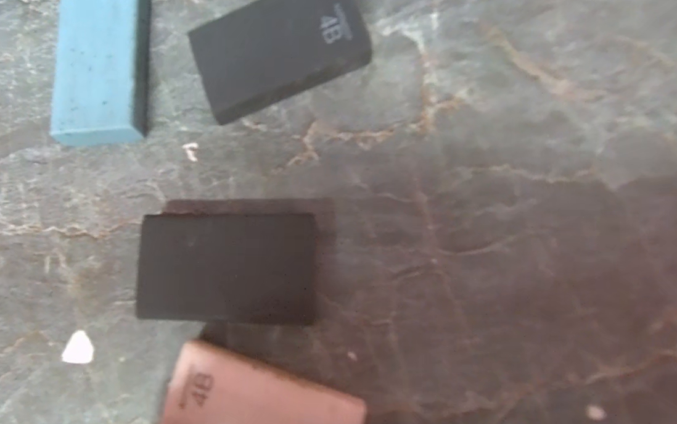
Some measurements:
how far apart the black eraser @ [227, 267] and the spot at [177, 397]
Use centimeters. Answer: The distance from the black eraser @ [227, 267] to the spot at [177, 397] is 3.1 centimeters.
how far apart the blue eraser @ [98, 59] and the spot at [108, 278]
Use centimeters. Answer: The distance from the blue eraser @ [98, 59] to the spot at [108, 278] is 5.7 centimeters.
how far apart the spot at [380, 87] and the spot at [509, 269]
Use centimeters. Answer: The distance from the spot at [380, 87] to the spot at [509, 269] is 5.3 centimeters.
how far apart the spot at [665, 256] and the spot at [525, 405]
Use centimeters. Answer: The distance from the spot at [665, 256] to the spot at [525, 405] is 4.5 centimeters.
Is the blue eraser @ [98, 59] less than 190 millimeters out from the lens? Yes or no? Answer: Yes
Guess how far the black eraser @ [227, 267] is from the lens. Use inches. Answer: Relative to the camera, the black eraser @ [227, 267] sits at a depth of 3.8 inches.
